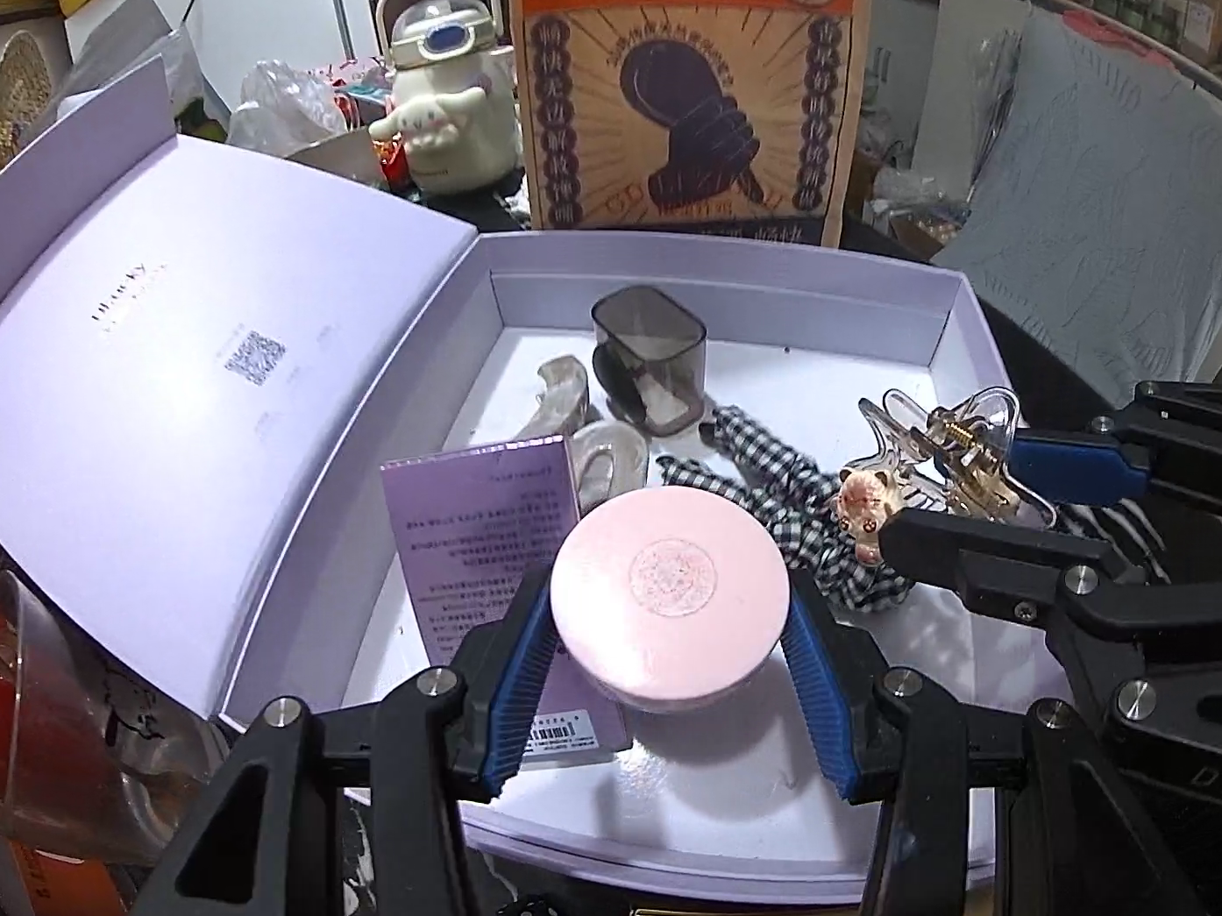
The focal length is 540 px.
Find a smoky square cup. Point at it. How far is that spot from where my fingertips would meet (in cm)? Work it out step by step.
Where the fingertips would meet: at (663, 579), depth ~ 13.1 cm
Smoky square cup: at (649, 364), depth ~ 18.9 cm
Ahead = object depth - fingertip depth = 18.9 - 13.1 = 5.8 cm
Right of the fingertips ~ -0.5 cm
Down from the fingertips ~ -6.1 cm
Straight-line distance = sqrt(ahead**2 + right**2 + down**2) = sqrt(5.8**2 + (-0.5)**2 + (-6.1)**2) = 8.4 cm
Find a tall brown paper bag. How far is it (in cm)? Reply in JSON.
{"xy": [683, 39], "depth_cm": 17.2}
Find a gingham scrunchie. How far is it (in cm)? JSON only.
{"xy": [770, 486], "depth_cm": 17.8}
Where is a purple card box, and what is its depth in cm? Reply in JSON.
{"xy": [482, 530], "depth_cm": 12.6}
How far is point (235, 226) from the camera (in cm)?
16.5
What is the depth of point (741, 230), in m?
0.24
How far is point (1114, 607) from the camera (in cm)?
6.4
